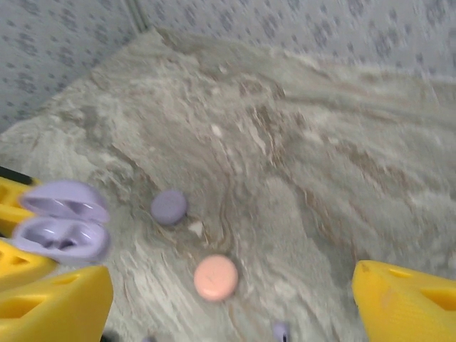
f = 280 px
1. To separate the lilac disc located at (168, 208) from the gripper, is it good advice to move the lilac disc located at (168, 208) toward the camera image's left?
yes
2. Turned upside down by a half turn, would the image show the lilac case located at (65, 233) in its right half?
yes
